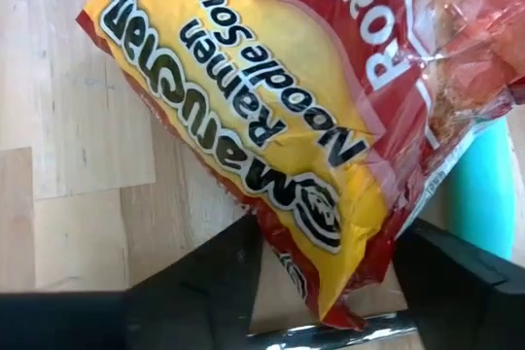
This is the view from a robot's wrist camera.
**Question:** The ramen packet near (313,126): nearer than 4 cm to the end effector's fingertips?
**Answer:** no

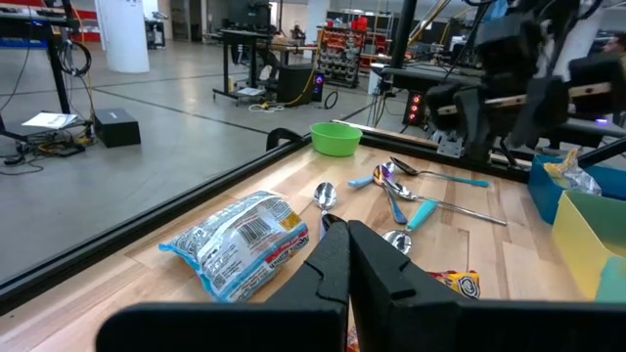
**Question:** The blue-and-white bag near (240,243): nearer than 10 cm to the end effector's fingertips?
**Answer:** no

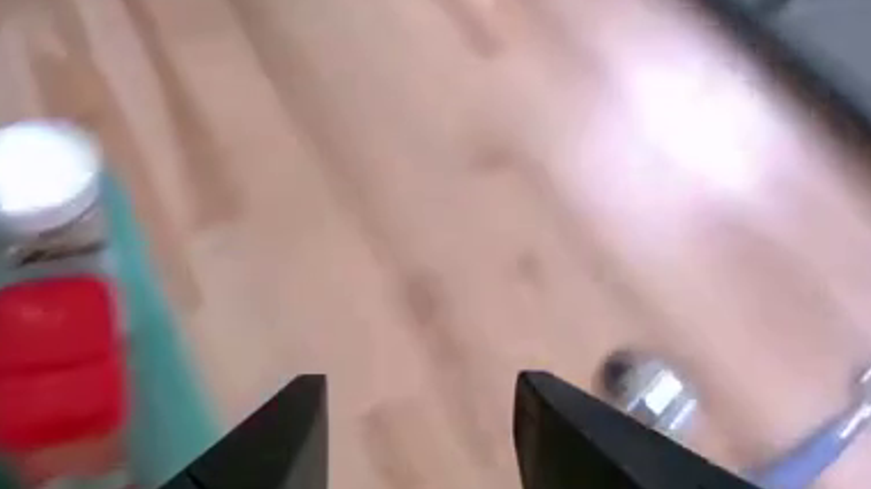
**Question:** The white-capped jar near (35,187): nearer than 50 cm to the end effector's fingertips?
**Answer:** yes

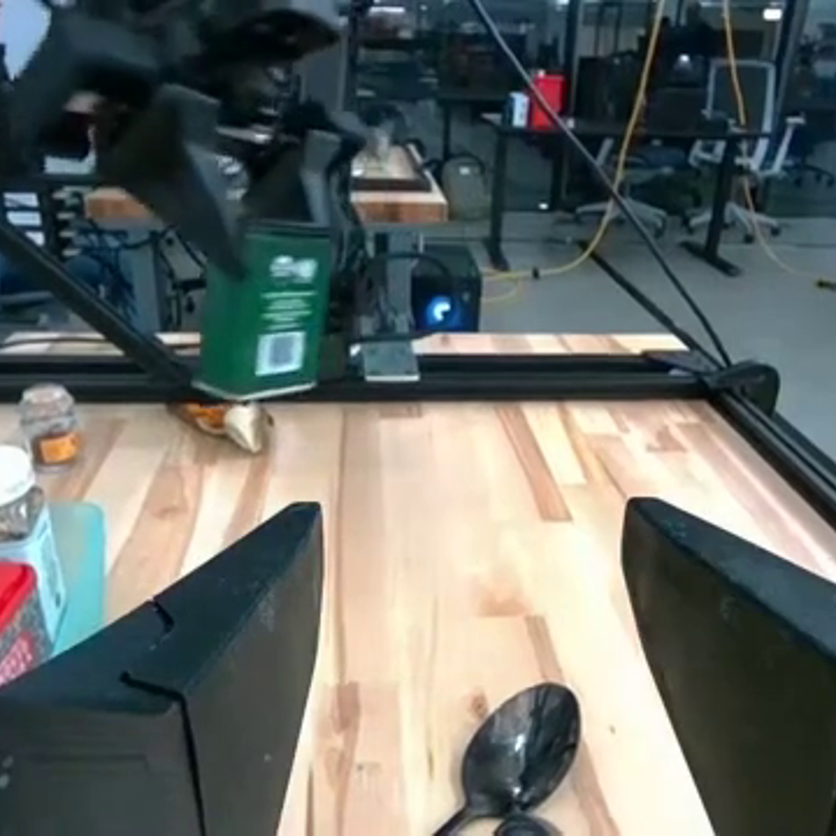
**Question:** The white label near (279,354): nearer than 20 cm to the end effector's fingertips?
**Answer:** no

